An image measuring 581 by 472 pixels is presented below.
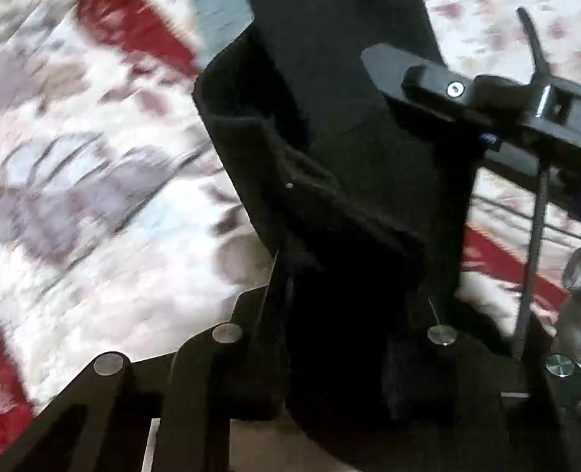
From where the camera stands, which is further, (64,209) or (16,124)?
(16,124)

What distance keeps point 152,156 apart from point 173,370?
0.21 metres

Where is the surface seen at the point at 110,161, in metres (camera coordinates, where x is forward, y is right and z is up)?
(0.258, -0.131, 0.049)

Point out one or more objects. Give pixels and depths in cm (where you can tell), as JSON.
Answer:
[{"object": "black pants", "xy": [337, 110]}, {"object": "bed", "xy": [19, 110], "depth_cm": 25.3}]

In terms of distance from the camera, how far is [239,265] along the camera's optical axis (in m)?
0.26

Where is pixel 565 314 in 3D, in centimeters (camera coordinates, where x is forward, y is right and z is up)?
(12.9, 10.9, -3.7)

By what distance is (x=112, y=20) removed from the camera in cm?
41.7

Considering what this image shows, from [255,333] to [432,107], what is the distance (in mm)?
89

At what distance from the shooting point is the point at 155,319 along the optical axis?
21.0 cm

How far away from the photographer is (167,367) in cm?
8.4

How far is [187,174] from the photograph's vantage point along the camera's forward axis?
289 millimetres

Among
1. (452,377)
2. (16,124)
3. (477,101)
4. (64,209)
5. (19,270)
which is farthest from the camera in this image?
(16,124)

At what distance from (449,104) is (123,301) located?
0.19 metres

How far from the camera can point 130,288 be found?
0.703 ft

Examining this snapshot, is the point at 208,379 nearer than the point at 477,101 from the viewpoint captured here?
Yes

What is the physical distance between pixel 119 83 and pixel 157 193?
16.0 centimetres

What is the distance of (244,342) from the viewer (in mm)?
88

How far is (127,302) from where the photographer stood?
20.8cm
